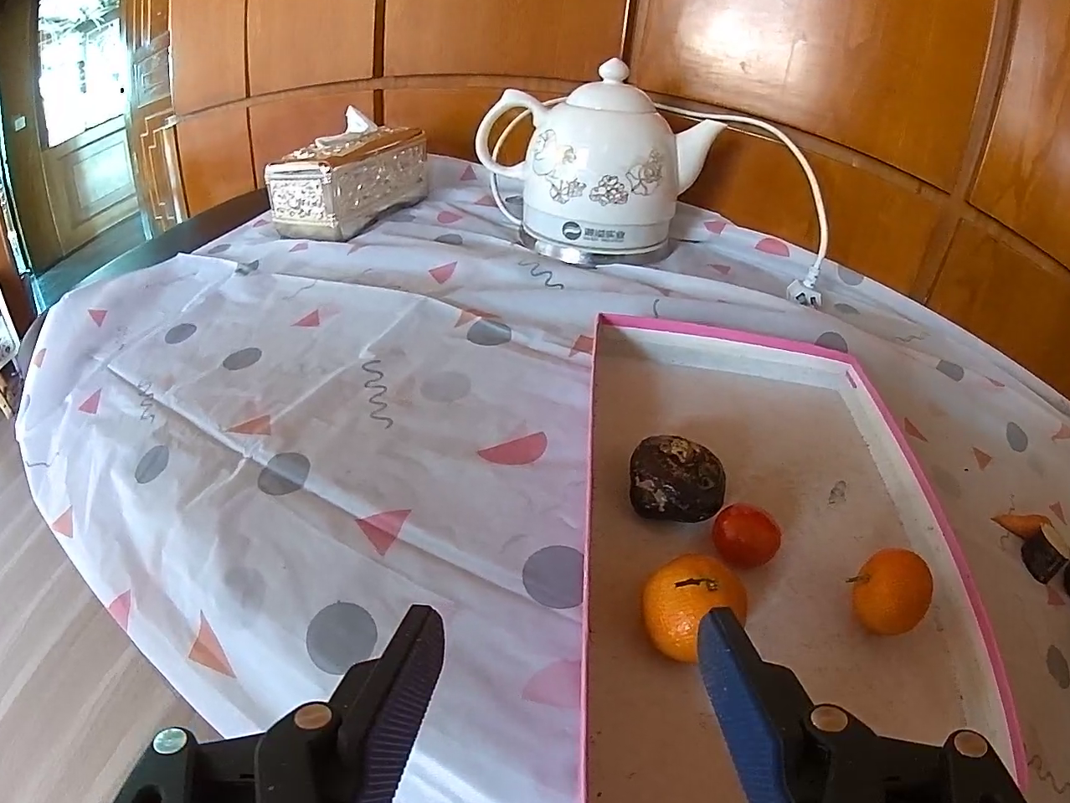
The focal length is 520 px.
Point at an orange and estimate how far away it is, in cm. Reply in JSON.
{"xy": [691, 584], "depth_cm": 16.2}
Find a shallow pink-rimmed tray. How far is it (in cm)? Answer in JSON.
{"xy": [793, 419], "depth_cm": 30.6}
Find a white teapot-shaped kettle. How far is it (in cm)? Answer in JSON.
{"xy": [603, 169], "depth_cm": 38.3}
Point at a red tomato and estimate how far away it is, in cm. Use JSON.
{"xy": [747, 536], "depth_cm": 21.1}
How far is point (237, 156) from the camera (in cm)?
74.6
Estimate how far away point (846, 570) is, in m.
0.227
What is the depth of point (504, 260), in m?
0.418
